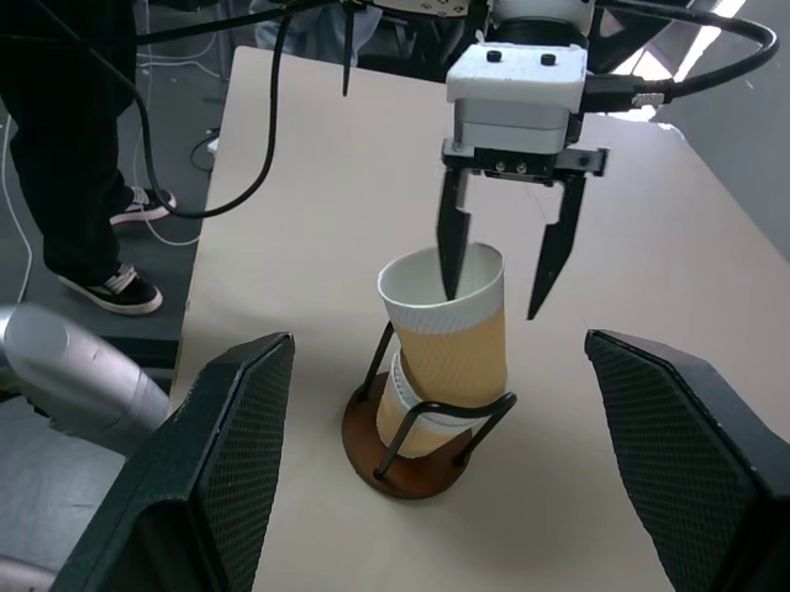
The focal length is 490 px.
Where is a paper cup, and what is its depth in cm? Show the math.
Location: (451, 339)
Edges: (395, 327), (504, 324)
Span in the image = sqrt((504 - 395)^2 + (327 - 324)^2) = 109 px
True span: about 5.9 cm
Depth = focal length * true span / span in the image = 490 * 5.9 / 109 = 26.5 cm
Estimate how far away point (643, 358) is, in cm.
8.3
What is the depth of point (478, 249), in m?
0.269
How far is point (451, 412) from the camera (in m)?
0.275
